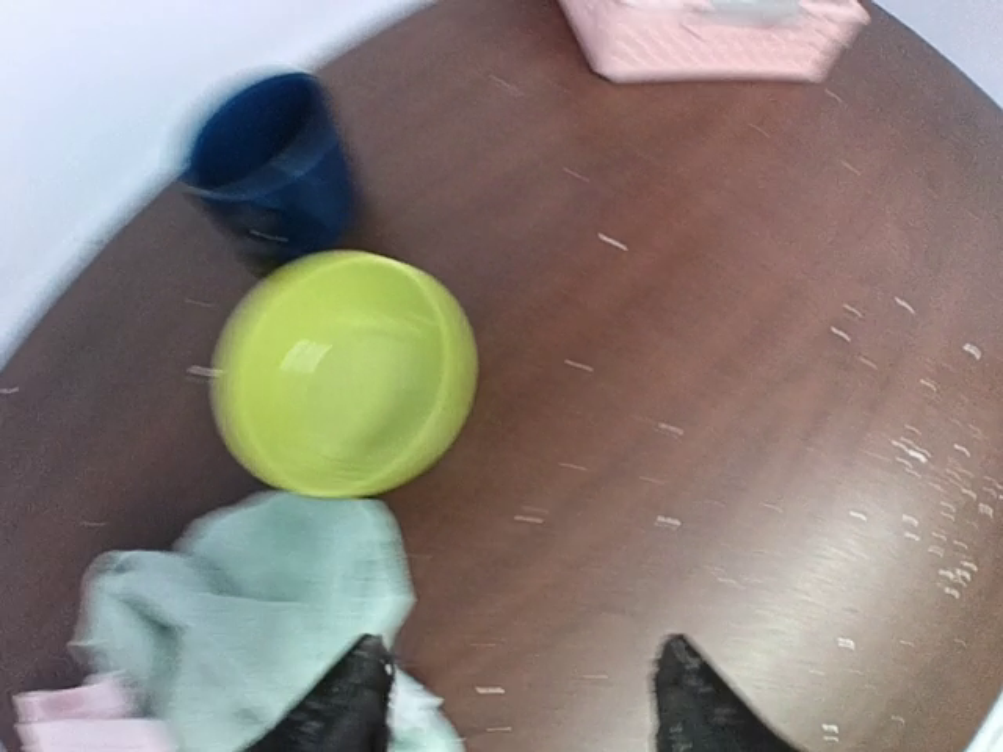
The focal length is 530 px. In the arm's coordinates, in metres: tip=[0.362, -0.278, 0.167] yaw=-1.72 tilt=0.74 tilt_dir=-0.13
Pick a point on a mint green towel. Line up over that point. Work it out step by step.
Mint green towel: at (224, 627)
Going straight down, the gripper lands at: (525, 600)
Gap right in the picture ≈ -0.127 m
Gap up in the picture ≈ -0.017 m
Picture right, in the arm's axes = (cos(yaw), sin(yaw)) = (cos(-1.72), sin(-1.72)) = (-0.149, -0.989)
Picture up, in the arm's axes = (-sin(yaw), cos(yaw)) = (0.989, -0.149)
Move = gap right × picture right + gap up × picture up = -0.127 × (-0.149, -0.989) + (-0.017) × (0.989, -0.149) = (0.002, 0.128) m
Target = tip + move = (0.362, -0.278) + (0.002, 0.128) = (0.364, -0.150) m
Length of the move = √(0.002² + 0.128²) = 0.128 m
Lined up before the move (within 0.02 m)? 0.128 ≥ 0.02, so no
